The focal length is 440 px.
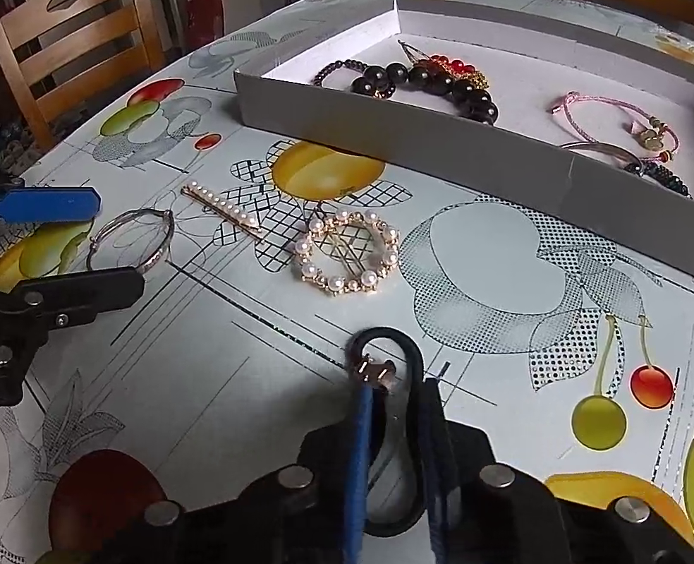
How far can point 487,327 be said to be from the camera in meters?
0.142

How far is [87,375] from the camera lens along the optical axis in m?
0.148

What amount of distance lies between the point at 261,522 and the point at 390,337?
0.087 m

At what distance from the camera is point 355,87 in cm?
22.7

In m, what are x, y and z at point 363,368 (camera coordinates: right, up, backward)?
(0.005, -0.028, -0.138)

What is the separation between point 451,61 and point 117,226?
24.8 centimetres

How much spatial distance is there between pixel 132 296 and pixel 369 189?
114 mm

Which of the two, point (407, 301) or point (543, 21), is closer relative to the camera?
point (407, 301)

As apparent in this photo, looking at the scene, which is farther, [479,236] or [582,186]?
[479,236]

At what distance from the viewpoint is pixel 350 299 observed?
15.7cm

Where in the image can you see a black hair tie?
(390, 336)

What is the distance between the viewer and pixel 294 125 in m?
0.223

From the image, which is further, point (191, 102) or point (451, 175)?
point (191, 102)

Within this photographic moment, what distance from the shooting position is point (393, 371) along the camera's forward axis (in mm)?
136

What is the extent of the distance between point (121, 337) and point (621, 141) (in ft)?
0.895

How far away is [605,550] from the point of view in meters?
0.055

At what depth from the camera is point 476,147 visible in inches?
6.60

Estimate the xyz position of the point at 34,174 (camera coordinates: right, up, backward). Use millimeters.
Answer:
(-249, 84, -271)
